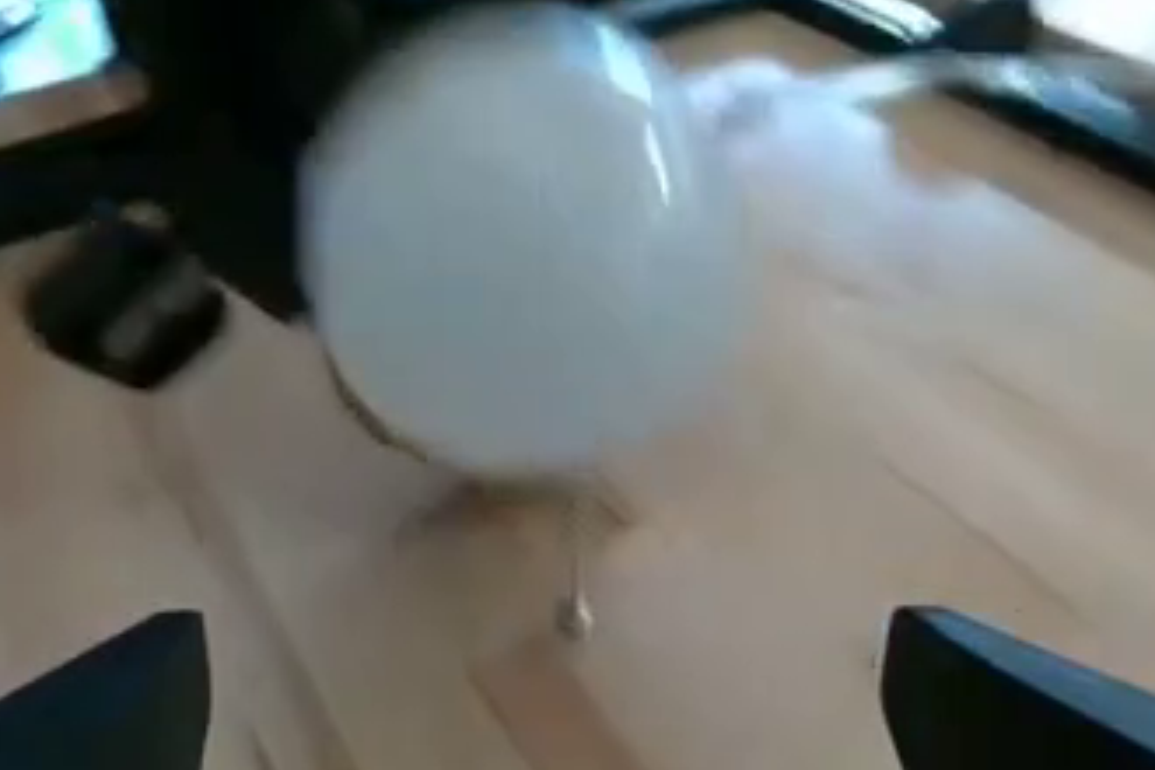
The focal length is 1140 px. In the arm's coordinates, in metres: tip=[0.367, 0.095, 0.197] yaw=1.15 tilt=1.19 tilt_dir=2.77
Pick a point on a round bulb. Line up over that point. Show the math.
Round bulb: pixel (530, 236)
Going straight down, the gripper lands: below the image
Offset right in the image ≈ 0.000 m
Offset up in the image ≈ 0.046 m
Image right, in the arm's axes = (cos(yaw), sin(yaw)) = (cos(1.15), sin(1.15)) = (0.408, 0.913)
Image up, in the arm's axes = (-sin(yaw), cos(yaw)) = (-0.913, 0.408)
Move = offset right × image right + offset up × image up = 0.000 × (0.408, 0.913) + 0.046 × (-0.913, 0.408) = (-0.042, 0.019) m
Goal = tip + move = (0.367, 0.095) + (-0.042, 0.019) = (0.325, 0.114) m
Length of the move = √((-0.042)² + 0.019²) = 0.046 m
Lined up already (within 0.02 m)? 0.046 ≥ 0.02, so no
